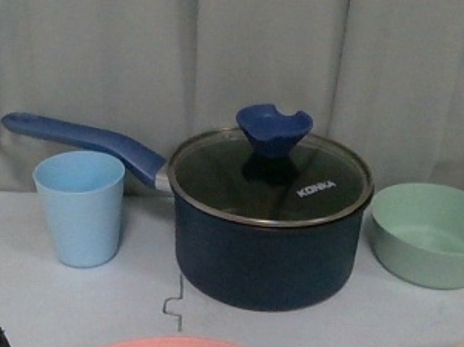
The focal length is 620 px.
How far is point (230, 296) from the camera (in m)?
0.505
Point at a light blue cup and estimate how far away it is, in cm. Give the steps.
Position in the image: (85, 241)
Edges: (79, 151), (79, 266)
Span in pixels = 266 - 151 = 115 px
True span ≈ 10.3 cm
Depth = focal length × true span / span in pixels = 620 × 10.3 / 115 = 55.5 cm
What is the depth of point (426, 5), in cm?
50.8
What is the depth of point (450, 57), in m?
0.534
